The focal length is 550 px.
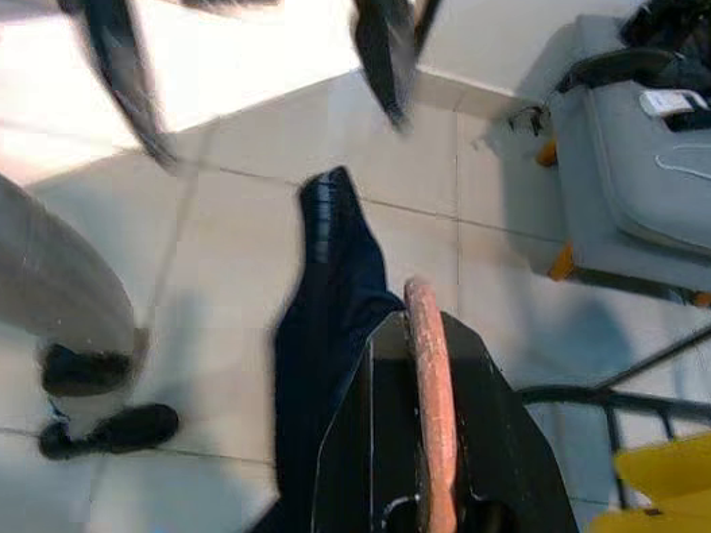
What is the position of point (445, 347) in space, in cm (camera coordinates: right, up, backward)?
(1.3, -1.1, -7.6)

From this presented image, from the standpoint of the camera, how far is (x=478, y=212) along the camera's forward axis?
45.95 inches

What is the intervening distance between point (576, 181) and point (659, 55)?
0.246 m

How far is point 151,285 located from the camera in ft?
3.079

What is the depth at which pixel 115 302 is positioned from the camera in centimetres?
49.7

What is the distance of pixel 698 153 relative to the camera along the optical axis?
879 millimetres

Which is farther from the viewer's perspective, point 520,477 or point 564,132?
point 564,132

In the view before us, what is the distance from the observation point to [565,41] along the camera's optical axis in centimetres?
113.1

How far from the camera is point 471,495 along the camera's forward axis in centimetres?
6.3

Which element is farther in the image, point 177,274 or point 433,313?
point 177,274

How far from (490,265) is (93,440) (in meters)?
0.761

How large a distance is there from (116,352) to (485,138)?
3.280 feet

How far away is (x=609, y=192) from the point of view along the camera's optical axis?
0.859 m

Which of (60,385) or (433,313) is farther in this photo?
(60,385)

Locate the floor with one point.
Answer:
(208, 250)

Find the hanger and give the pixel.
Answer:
(429, 398)

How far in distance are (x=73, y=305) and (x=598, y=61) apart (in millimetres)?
918

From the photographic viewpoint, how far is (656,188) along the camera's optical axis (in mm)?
830

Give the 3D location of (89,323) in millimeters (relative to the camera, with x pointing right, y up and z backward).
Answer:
(-227, -48, -470)
